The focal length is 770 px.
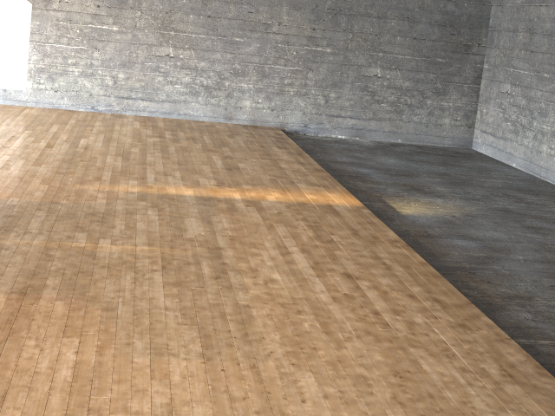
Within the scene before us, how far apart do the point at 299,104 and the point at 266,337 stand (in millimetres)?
7385

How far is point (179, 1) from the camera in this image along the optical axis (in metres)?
10.2

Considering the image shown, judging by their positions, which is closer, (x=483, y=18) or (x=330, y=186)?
(x=330, y=186)

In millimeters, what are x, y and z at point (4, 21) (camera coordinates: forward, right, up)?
(10191, -3736, 2542)

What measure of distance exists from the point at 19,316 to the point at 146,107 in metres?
7.09

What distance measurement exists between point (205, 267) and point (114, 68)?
631cm

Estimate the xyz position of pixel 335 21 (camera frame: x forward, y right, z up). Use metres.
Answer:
(10.65, 0.82, 2.64)

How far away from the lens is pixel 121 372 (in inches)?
129

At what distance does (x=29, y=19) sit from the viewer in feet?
33.6

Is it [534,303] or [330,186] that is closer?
[534,303]

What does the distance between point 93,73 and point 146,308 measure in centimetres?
695

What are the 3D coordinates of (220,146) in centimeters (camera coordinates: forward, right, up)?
(886, -66, 72)

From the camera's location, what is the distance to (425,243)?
19.8 ft

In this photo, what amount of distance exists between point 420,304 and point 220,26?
6.84 metres

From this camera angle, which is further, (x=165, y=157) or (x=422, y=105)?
(x=422, y=105)

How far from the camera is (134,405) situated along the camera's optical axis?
3043 mm

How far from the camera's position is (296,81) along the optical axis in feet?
35.3

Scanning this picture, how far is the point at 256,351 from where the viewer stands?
11.9 feet

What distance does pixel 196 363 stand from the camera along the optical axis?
135 inches

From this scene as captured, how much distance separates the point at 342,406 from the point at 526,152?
746cm

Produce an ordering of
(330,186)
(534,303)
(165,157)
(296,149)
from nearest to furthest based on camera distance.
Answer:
(534,303) < (330,186) < (165,157) < (296,149)

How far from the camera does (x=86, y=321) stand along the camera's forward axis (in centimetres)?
373

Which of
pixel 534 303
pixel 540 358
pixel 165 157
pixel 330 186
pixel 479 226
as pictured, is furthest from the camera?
pixel 165 157
